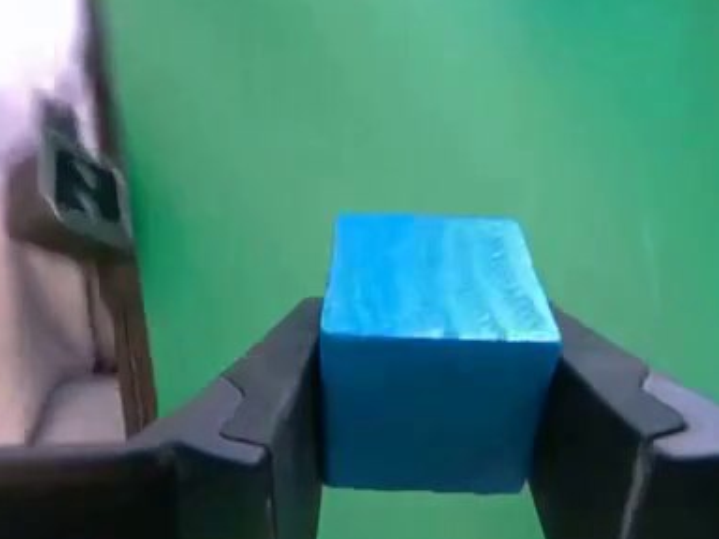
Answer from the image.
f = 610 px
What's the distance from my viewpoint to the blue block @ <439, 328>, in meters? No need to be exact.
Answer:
approximately 0.08m
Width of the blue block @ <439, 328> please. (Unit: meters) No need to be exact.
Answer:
approximately 0.03m
